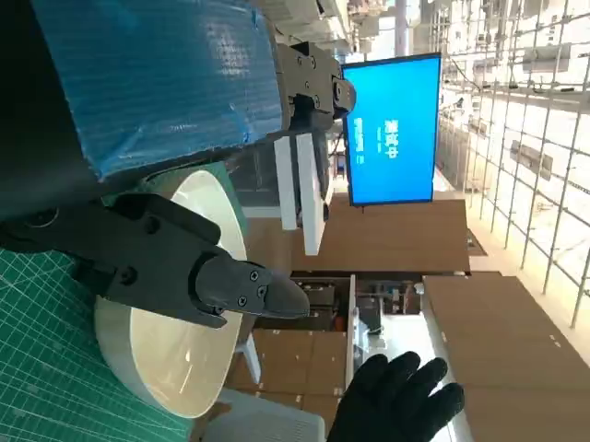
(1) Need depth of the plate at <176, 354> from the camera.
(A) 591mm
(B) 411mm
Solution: B
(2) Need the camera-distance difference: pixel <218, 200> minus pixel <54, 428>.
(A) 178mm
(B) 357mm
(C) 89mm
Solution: A
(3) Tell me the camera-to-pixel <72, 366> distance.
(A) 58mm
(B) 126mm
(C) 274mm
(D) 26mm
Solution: C
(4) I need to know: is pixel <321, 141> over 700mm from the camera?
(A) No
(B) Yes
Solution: B
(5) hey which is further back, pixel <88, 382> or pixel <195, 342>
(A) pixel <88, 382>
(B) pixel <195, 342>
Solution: B
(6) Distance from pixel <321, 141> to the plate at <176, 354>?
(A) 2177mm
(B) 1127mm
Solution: B
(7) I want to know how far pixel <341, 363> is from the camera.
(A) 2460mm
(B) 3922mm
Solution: A
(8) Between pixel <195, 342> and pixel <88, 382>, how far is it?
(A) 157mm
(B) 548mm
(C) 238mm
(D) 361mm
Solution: A
